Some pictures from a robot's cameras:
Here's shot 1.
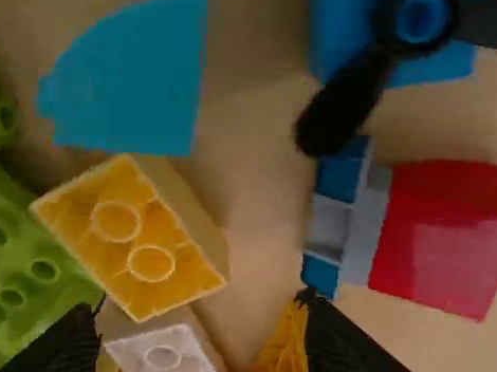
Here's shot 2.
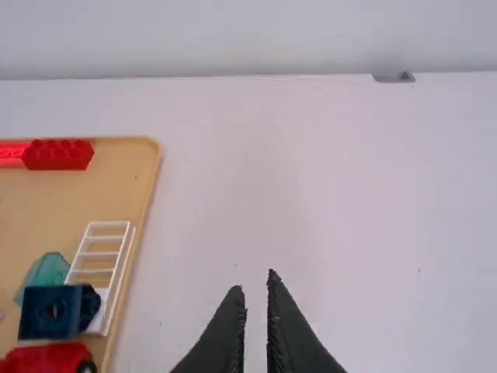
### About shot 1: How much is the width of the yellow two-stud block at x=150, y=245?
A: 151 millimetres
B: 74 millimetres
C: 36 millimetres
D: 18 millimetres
C: 36 millimetres

